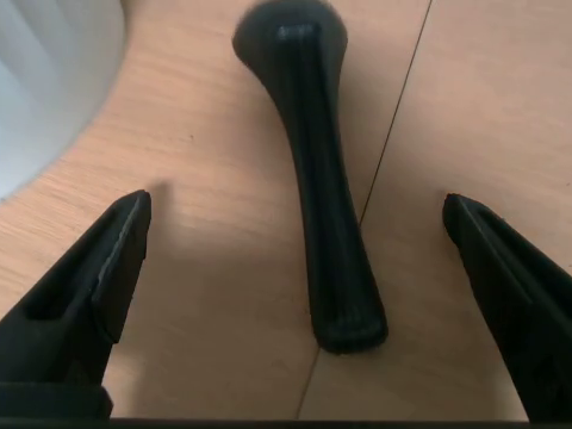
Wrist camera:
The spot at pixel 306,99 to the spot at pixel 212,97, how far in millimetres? The distance is about 40 millimetres.
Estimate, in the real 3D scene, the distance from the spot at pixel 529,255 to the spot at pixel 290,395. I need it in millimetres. Approximately 69 millimetres.
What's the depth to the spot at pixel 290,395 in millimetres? About 105 millimetres.
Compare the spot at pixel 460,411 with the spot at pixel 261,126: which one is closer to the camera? The spot at pixel 460,411 is closer to the camera.
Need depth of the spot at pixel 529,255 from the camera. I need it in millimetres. Its depth is about 92 millimetres.
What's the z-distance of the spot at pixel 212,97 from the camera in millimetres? Looks like 139 millimetres.
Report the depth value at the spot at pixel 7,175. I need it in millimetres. It's roughly 122 millimetres from the lens.
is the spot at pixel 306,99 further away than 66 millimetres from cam Yes
